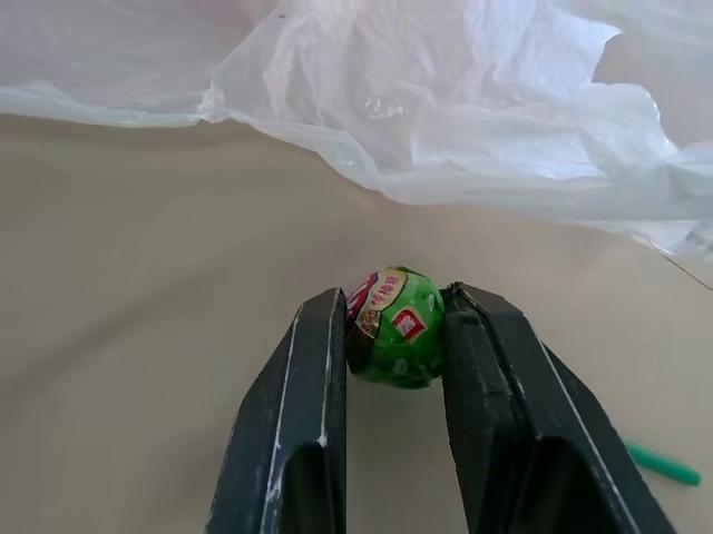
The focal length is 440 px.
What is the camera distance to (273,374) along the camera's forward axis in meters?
0.068

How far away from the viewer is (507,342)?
0.071 metres

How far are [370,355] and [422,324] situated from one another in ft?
0.040

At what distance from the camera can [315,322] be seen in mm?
80

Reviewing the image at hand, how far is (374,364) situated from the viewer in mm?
88

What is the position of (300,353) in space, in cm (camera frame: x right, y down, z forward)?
(-0.8, 1.4, 7.0)

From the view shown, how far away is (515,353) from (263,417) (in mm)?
40

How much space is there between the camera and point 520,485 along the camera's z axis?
6.0 cm

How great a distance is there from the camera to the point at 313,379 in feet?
0.213

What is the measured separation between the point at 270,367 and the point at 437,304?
1.46 inches

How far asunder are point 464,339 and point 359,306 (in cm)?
2.5

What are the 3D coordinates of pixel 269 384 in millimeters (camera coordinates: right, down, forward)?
(-12, 18, 66)

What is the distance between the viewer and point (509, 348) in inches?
2.74

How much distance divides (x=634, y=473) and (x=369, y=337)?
4.7cm

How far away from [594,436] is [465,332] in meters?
0.025

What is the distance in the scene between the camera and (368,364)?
0.291 ft

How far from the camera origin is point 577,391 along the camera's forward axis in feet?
0.207

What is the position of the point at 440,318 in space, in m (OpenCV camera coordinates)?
(0.018, 0.010, 0.088)
